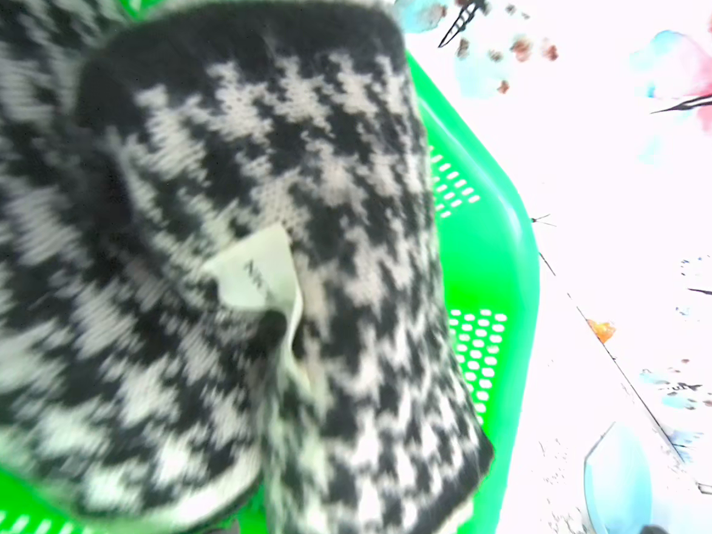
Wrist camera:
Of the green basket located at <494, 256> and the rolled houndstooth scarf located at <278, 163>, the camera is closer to the rolled houndstooth scarf.
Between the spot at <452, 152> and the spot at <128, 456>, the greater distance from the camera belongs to the spot at <452, 152>.
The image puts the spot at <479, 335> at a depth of 257 mm.
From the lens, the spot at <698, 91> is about 274 mm away.
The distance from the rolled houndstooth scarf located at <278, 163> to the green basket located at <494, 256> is 176 mm.
